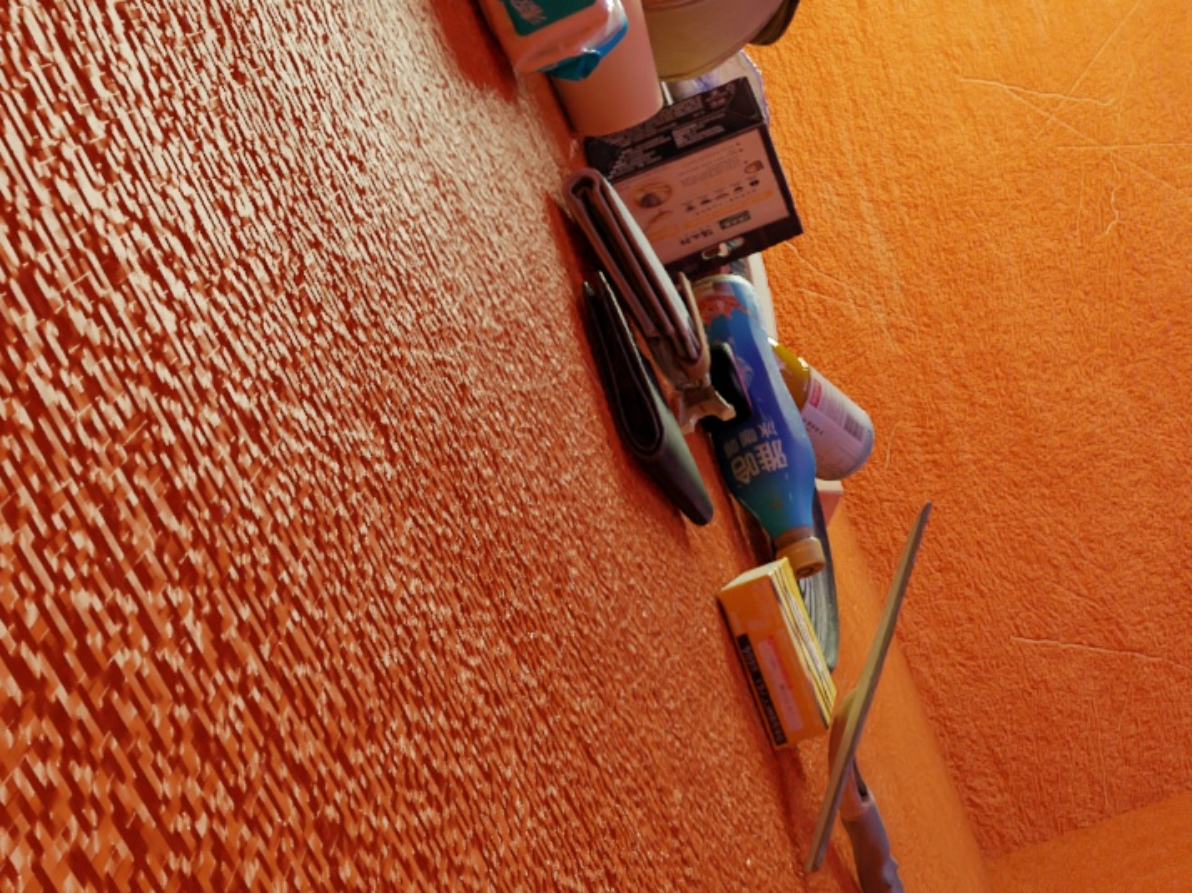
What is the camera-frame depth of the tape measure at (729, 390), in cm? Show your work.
Edges: (721, 342), (738, 426)
Physical span across the line of sight ≈ 5.6 cm
Span in the image = √((738 − 721)² + (426 − 342)²) = 86 px
Focal length ≈ 1530 px
Distance from the camera = focal length × physical span ÷ span in the image = 1530 × 5.6 ÷ 86 = 99.6 cm
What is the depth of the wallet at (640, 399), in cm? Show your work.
Edges: (584, 281), (696, 523)
Physical span across the line of sight ≈ 12.9 cm
Span in the image = √((696 − 584)² + (523 − 281)²) = 267 px
Distance from the camera = focal length × physical span ÷ span in the image = 1530 × 12.9 ÷ 267 = 73.9 cm
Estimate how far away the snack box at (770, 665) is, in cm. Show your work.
Edges: (751, 569), (815, 738)
Physical span across the line of sight ≈ 10.0 cm
Span in the image = √((815 − 751)² + (738 − 569)²) = 181 px
Distance from the camera = focal length × physical span ÷ span in the image = 1530 × 10.0 ÷ 181 = 84.5 cm
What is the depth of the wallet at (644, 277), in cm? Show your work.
Edges: (576, 171), (703, 386)
Physical span across the line of sight ≈ 13.2 cm
Span in the image = √((703 − 576)² + (386 − 171)²) = 250 px
Distance from the camera = focal length × physical span ÷ span in the image = 1530 × 13.2 ÷ 250 = 80.8 cm
